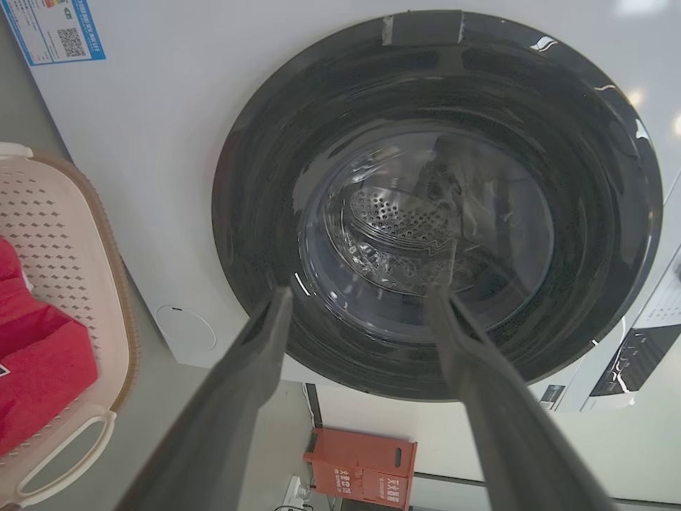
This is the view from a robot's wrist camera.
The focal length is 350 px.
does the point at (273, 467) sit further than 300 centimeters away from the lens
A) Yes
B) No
B) No
